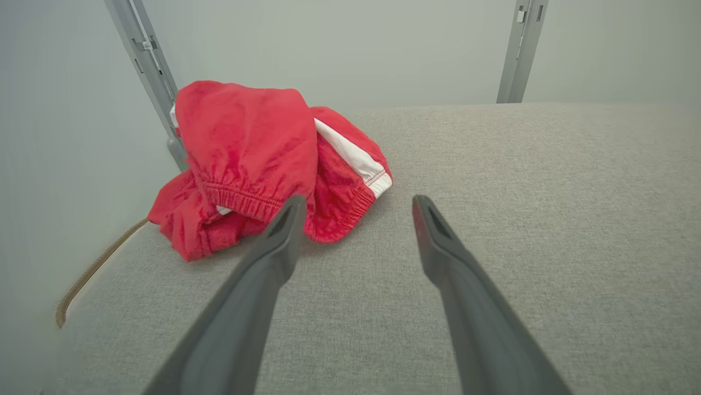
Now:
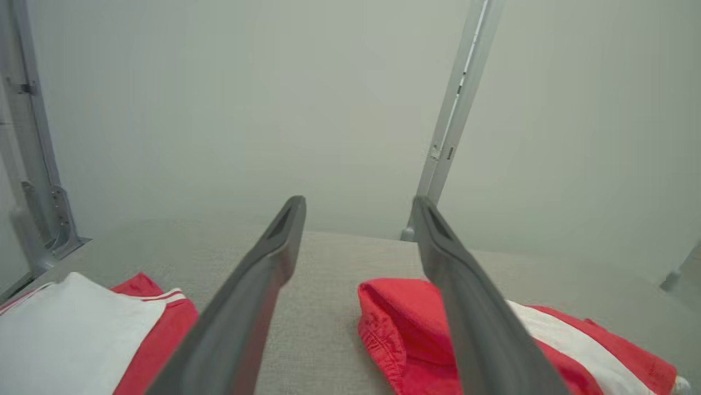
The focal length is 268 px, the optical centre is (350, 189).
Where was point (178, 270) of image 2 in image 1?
hidden
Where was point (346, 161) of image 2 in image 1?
[424, 44]
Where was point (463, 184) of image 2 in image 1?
[560, 44]
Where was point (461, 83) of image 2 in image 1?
out of view
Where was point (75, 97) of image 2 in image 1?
[181, 41]
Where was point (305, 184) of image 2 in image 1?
[386, 78]
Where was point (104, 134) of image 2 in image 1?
[210, 69]
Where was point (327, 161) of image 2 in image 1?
[405, 47]
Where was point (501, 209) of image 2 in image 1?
[610, 68]
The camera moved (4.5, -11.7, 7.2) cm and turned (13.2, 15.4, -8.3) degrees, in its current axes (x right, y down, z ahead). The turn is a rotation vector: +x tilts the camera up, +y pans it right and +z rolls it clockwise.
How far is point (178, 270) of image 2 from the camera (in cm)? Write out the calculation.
In image 1: hidden, so can't triangulate
Depth: about 34.0 cm
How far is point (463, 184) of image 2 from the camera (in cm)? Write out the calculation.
In image 1: (560, 44)
Lens distortion: too large to triangulate
Depth: about 77.7 cm
